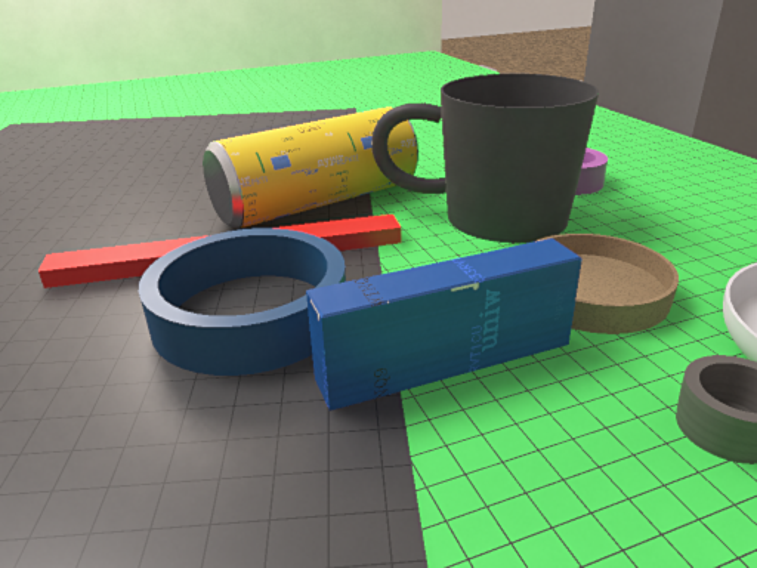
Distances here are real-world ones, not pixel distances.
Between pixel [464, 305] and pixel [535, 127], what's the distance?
13 centimeters
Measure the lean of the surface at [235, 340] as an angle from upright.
0°
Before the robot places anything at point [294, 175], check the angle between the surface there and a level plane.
76°
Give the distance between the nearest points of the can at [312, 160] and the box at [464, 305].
14 centimeters
